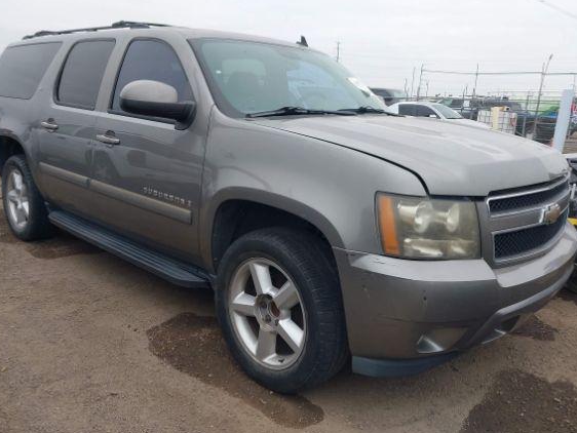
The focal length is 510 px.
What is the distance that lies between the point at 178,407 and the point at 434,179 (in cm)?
158

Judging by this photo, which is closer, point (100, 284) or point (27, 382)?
point (27, 382)

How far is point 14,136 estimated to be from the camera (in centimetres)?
449

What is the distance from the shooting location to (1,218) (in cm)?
571

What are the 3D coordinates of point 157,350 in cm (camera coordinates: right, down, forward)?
(-75, 77, 294)

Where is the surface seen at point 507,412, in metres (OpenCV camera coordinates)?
(1.06, 0.95, 2.50)

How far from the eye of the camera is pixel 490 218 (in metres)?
2.13

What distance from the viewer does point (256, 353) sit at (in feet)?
8.52

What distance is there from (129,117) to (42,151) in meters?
1.33

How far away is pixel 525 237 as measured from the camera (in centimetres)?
234

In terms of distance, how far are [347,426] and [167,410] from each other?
840 millimetres

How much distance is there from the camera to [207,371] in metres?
2.74

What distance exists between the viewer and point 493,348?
311cm

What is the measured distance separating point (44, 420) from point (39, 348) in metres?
0.70

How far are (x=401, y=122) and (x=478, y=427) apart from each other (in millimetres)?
1660

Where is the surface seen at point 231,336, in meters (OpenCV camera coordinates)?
(-0.30, 0.63, 2.71)

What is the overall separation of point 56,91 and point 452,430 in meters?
3.66

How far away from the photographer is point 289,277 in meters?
2.35

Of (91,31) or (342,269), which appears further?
(91,31)

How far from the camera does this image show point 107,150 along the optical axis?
335 cm

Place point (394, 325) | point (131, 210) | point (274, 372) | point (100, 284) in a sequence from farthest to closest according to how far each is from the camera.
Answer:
point (100, 284) > point (131, 210) > point (274, 372) > point (394, 325)

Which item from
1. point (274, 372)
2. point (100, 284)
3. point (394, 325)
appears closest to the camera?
point (394, 325)

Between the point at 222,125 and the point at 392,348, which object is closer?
the point at 392,348
